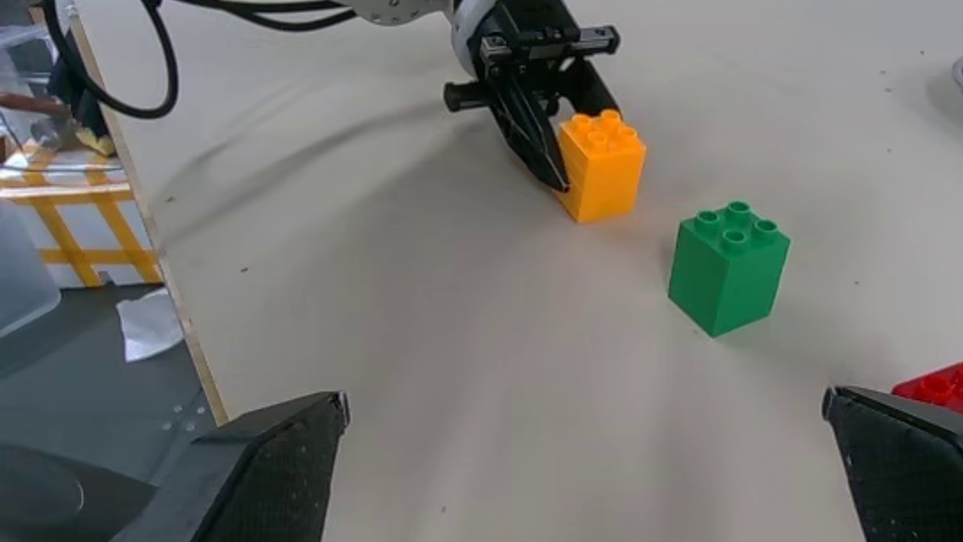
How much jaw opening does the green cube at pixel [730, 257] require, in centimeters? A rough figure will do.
4 cm

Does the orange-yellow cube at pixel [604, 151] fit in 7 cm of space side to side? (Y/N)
Y

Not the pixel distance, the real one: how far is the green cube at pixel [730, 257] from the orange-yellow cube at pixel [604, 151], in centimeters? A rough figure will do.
9 cm

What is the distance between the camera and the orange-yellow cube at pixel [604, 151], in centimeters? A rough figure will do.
32 cm

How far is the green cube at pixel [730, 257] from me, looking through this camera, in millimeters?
258 mm

